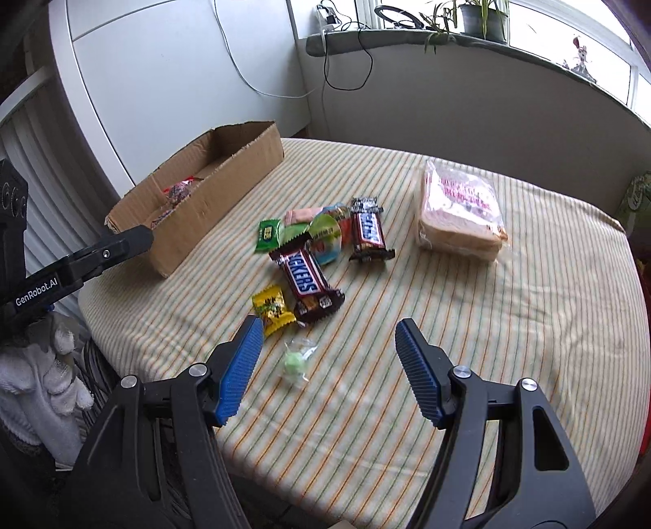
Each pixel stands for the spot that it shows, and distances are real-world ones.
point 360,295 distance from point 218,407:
15.2 cm
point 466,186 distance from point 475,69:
50.3 cm
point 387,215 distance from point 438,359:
19.7 cm
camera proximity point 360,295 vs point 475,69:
Point 360,295
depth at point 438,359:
7.9 cm
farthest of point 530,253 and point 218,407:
Point 530,253
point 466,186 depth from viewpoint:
21.4 cm
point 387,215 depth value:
25.7 cm
